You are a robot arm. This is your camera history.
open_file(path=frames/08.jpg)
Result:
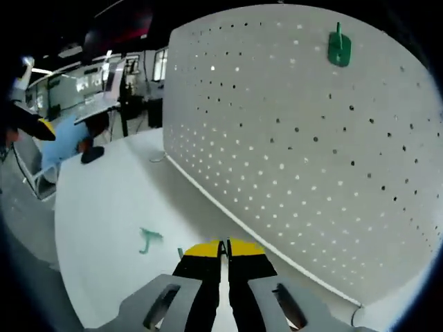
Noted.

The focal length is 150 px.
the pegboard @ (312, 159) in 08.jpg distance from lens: 15 centimetres.
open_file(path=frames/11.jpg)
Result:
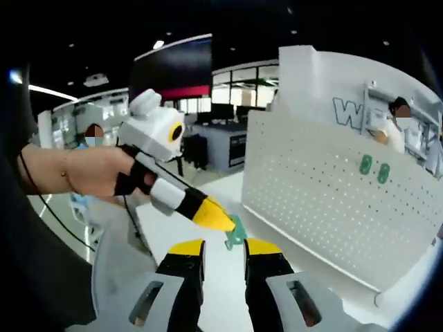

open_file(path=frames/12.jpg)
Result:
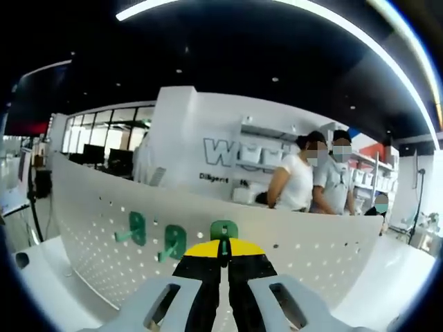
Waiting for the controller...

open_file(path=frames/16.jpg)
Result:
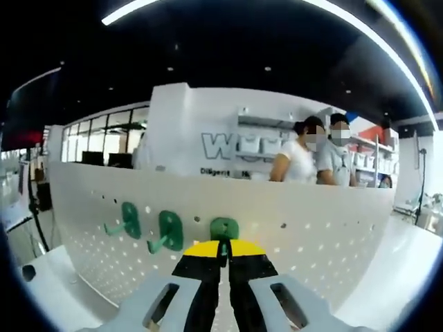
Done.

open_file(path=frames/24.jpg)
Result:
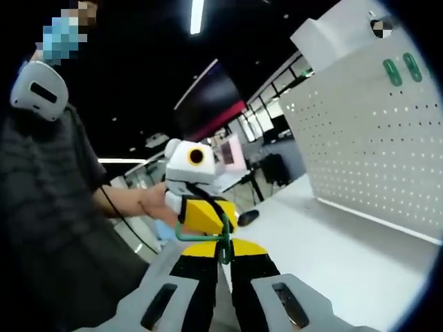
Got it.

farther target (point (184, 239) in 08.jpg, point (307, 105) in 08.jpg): Point (184, 239) in 08.jpg.
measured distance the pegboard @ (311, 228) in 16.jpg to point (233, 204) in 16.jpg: 8 centimetres.
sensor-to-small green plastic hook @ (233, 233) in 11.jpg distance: 16 centimetres.
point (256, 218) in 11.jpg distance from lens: 52 centimetres.
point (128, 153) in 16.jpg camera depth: 301 centimetres.
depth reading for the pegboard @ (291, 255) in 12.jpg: 13 centimetres.
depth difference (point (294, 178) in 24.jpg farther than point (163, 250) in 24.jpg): 211 centimetres.
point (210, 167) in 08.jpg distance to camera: 29 centimetres.
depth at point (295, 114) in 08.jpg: 14 centimetres.
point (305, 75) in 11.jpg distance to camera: 191 centimetres.
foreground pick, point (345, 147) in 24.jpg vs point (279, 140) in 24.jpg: Point (345, 147) in 24.jpg.
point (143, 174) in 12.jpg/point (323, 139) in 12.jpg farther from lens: Point (143, 174) in 12.jpg.
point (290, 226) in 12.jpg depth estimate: 13 centimetres.
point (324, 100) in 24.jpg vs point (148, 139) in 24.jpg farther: Point (148, 139) in 24.jpg.
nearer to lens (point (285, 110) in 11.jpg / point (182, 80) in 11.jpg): Point (182, 80) in 11.jpg.
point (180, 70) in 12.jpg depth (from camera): 198 centimetres.
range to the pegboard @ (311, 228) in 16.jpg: 11 centimetres.
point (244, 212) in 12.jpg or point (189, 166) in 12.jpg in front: Point (244, 212) in 12.jpg.
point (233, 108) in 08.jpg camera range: 20 centimetres.
